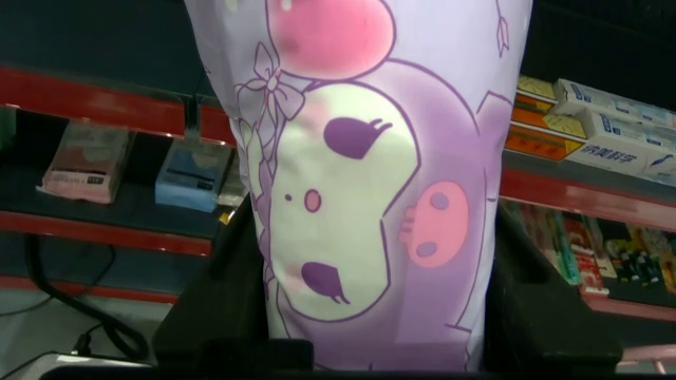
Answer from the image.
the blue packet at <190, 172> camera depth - 70.4 cm
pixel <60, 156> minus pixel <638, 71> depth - 10.3 cm
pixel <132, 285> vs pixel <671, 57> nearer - Pixel <671, 57>
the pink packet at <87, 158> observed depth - 67.9 cm
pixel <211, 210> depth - 70.9 cm
